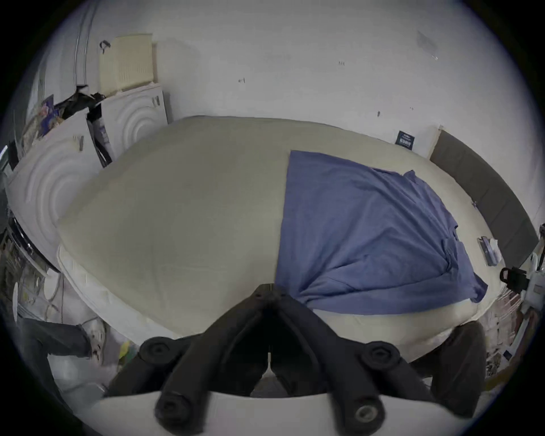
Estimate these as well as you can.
Query: camera to the spot at pixel 158,256 distance pls
Result: 0.228 m.
Query: closer to camera: the spot at pixel 135,269 or the spot at pixel 391,142?
Result: The spot at pixel 135,269.
Query: Is it the case that the spot at pixel 304,162 is closer to the camera than the spot at pixel 174,118?
Result: Yes.
Query: Estimate depth: the spot at pixel 157,193.
Result: 0.334 m.
Query: What is the depth value of the spot at pixel 326,229?
Result: 0.292 m.
Query: The spot at pixel 304,162 from the spot at pixel 135,269, distance?
Result: 0.481 m.
